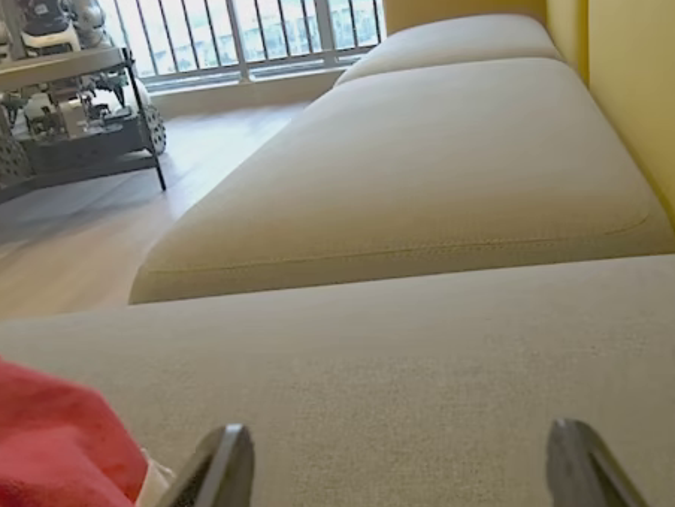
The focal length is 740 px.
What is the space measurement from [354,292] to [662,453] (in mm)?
261

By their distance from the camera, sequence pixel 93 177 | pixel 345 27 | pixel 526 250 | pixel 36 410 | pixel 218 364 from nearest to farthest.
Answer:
pixel 36 410 < pixel 218 364 < pixel 526 250 < pixel 93 177 < pixel 345 27

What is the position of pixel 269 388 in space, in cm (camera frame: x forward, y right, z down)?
(38.1, -3.5, 7.0)

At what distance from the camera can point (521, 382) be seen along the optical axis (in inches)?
13.53

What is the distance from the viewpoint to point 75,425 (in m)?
0.240

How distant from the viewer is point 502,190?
0.763 m

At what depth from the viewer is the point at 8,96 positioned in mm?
3269

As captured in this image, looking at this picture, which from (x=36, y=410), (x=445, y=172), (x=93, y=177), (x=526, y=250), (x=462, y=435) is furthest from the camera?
(x=93, y=177)

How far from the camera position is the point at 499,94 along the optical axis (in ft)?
4.171

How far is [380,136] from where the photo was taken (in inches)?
42.95

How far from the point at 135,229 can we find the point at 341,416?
2.072 meters

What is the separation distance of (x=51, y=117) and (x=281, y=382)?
3181 mm

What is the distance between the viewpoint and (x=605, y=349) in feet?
1.190

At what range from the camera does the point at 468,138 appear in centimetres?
99.8

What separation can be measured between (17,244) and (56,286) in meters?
0.508

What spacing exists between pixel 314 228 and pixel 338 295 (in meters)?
0.274

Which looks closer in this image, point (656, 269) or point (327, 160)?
point (656, 269)

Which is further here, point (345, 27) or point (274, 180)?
point (345, 27)

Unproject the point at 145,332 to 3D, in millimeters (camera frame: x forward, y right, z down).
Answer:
(493, -126, 53)

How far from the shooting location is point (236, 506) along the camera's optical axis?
94 millimetres

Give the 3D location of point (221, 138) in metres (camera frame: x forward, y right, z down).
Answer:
(3.477, -0.512, -0.501)

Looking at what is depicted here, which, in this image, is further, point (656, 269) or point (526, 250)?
point (526, 250)

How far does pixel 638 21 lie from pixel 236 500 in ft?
3.429
